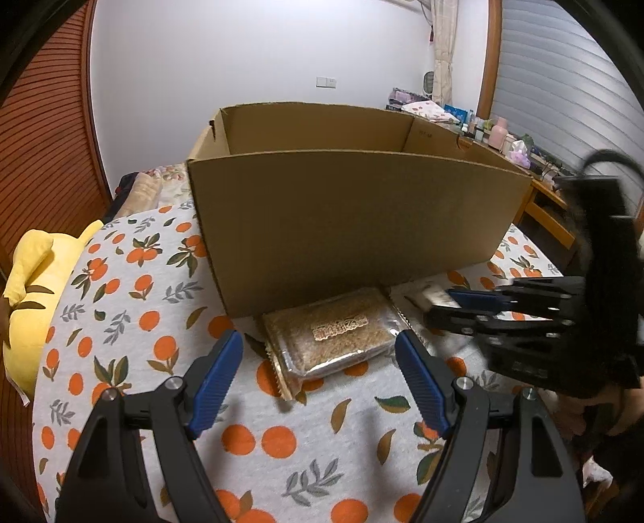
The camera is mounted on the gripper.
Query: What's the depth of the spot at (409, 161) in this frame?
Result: roughly 0.12 m
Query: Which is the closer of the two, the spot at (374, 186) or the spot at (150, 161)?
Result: the spot at (374, 186)
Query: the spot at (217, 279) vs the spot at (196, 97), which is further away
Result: the spot at (196, 97)
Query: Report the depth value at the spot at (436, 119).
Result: roughly 1.39 m
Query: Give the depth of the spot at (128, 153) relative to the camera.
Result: roughly 1.39 m
